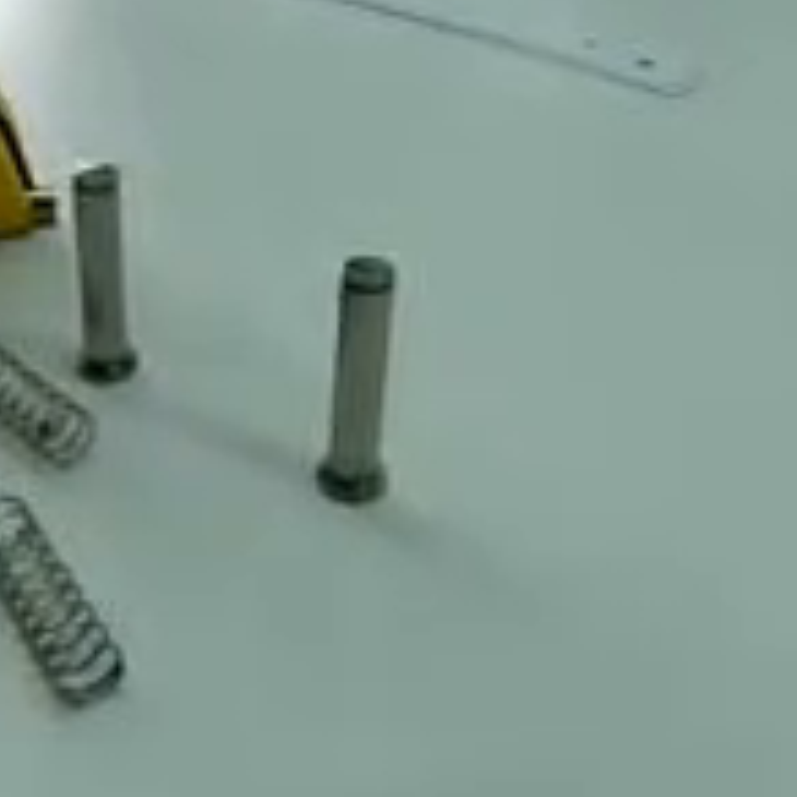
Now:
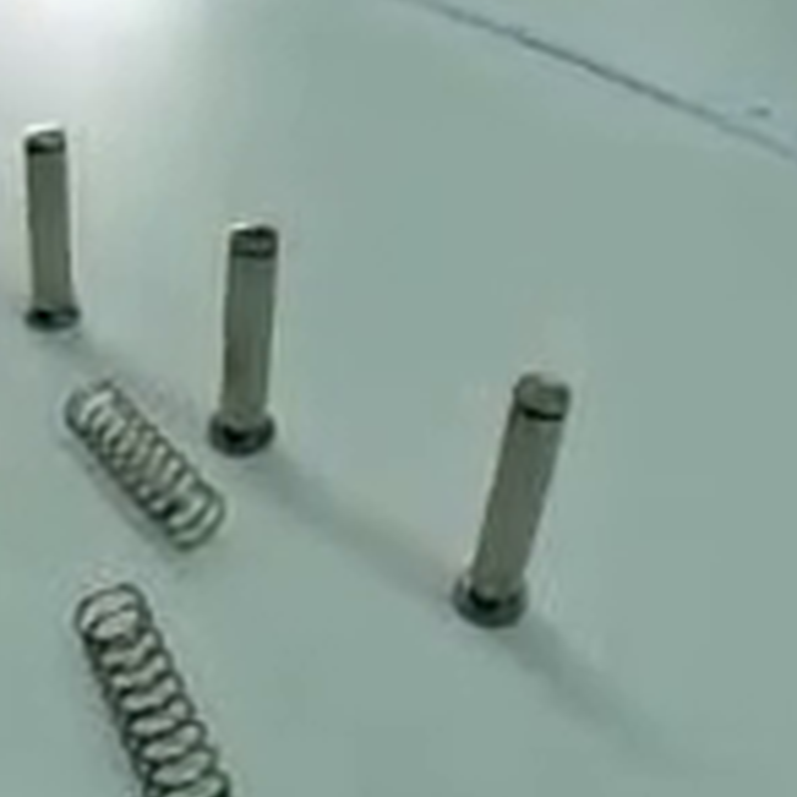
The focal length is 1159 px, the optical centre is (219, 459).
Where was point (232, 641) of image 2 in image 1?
[112, 538]
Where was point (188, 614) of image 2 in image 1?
[69, 519]
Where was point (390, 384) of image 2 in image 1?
[243, 310]
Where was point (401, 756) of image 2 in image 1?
[282, 623]
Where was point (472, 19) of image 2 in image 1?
out of view
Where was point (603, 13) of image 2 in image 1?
out of view
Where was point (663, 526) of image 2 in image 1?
[514, 405]
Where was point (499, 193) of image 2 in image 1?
[336, 138]
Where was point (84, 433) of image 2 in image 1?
out of view
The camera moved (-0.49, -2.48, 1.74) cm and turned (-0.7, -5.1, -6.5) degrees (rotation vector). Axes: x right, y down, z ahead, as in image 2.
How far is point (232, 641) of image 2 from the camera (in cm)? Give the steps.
Match in image 1: (112, 538)
Lens distortion: small
With the camera's turn undone = (112, 538) rotated by (0.7, 5.1, 6.5) degrees = (208, 517)
Disparity in y = 517 - 641 = -124 px
Pixels from centre = 517 - 459 = 58 px
Depth = (focal length * move down - pixels from centre * move ahead) / disparity = (1159 * (-2.48) - 58 * 1.74) / (-124) = (-2874.32 - 100.92) / (-124) = -2975.24 / (-124) = 24.0 cm
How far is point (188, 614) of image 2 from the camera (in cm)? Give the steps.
Match in image 1: (69, 519)
Lens distortion: small
With the camera's turn undone = (69, 519) rotated by (0.7, 5.1, 6.5) degrees = (168, 493)
Disparity in y = 493 - 614 = -121 px
Pixels from centre = 493 - 459 = 34 px
Depth = (focal length * move down - pixels from centre * move ahead) / disparity = (1159 * (-2.48) - 34 * 1.74) / (-121) = (-2874.32 - 59.16) / (-121) = -2933.48 / (-121) = 24.2 cm
